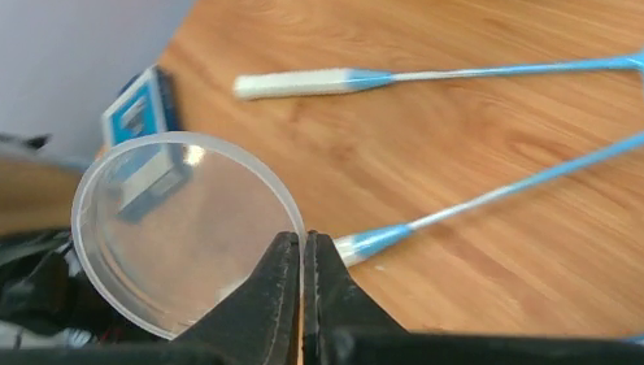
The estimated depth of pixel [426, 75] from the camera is 51 cm.
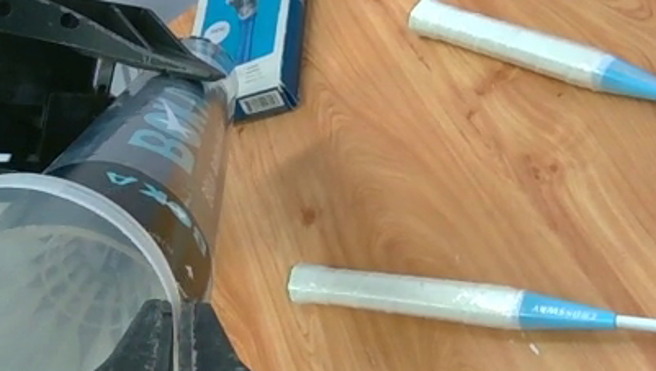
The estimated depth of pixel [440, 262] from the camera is 50 cm.
